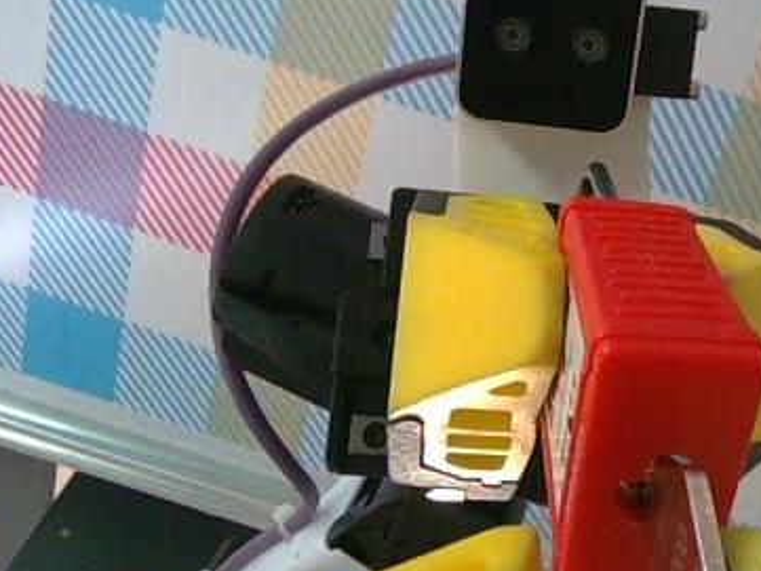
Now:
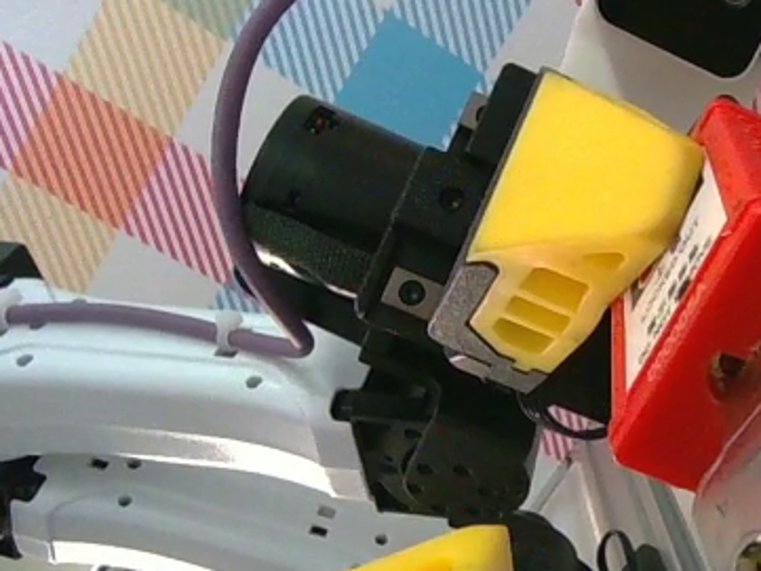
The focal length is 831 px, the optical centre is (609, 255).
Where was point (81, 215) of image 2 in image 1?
hidden
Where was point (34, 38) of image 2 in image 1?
[221, 139]
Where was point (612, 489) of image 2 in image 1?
out of view
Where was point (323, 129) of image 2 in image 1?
moved
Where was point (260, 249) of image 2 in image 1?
moved
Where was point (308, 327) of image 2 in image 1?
moved
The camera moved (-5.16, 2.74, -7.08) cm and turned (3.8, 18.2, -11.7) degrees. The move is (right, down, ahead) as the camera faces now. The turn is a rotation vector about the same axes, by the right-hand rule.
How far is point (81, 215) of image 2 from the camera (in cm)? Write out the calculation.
Match in image 1: hidden, so can't triangulate
Depth by eye ≈ 64.4 cm
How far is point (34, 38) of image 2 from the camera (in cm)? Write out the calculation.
Match in image 1: (221, 139)
Lens distortion: too large to triangulate
Depth by eye ≈ 60.7 cm
